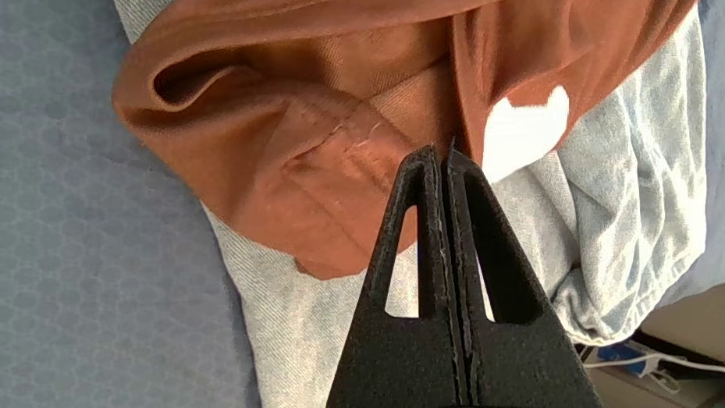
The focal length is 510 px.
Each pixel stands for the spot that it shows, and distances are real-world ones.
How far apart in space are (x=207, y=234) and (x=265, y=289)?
0.035 m

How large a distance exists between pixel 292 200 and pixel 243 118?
0.034 m

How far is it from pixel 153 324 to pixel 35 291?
0.043 m

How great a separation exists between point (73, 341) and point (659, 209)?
0.415 m

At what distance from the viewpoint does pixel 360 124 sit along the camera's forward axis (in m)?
0.175

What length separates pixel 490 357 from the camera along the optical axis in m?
0.077

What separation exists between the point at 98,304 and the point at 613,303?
0.342 meters

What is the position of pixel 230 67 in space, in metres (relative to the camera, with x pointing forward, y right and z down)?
(0.168, -0.043, -0.045)

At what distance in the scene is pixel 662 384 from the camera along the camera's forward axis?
1243 millimetres

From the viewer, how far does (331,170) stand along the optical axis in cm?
18.0

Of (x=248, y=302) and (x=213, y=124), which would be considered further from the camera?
(x=248, y=302)

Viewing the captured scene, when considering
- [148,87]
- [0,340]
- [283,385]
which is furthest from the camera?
[283,385]

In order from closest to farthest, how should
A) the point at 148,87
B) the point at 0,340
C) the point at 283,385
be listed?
the point at 148,87, the point at 0,340, the point at 283,385

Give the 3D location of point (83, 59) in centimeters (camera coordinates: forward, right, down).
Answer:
(17.8, -9.6, -5.0)

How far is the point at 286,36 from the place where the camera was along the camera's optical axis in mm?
158

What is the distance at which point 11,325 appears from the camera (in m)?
0.185

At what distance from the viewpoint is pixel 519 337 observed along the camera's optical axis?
7.9 centimetres

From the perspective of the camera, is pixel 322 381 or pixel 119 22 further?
pixel 322 381

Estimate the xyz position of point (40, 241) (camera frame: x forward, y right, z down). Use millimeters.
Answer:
(182, -111, 13)

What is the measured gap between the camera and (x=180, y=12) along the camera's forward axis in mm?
149

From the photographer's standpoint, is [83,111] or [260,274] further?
[260,274]

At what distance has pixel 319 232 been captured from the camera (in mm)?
197

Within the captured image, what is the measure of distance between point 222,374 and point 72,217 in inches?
3.79
